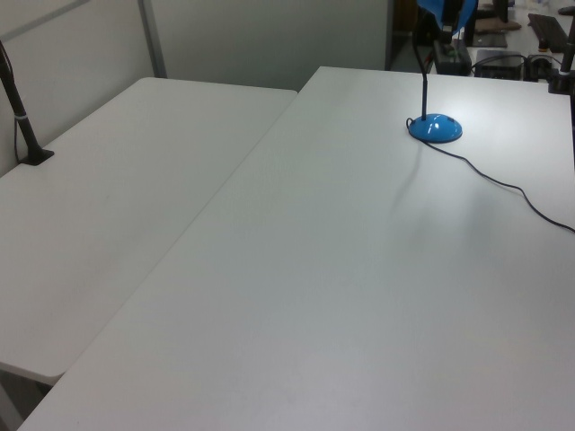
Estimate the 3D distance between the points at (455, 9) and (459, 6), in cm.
3.5
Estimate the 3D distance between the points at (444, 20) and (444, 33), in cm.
3.4
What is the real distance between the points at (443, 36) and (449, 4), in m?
0.06
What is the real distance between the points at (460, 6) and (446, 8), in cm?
4.1
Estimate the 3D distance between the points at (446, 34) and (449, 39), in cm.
1.5
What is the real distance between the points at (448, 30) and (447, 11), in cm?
3.4
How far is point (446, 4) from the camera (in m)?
1.01
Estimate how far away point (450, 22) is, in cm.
102.3
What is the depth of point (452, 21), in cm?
102.1
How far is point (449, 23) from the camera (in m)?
1.03
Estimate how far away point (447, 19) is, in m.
1.02
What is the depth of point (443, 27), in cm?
105.5
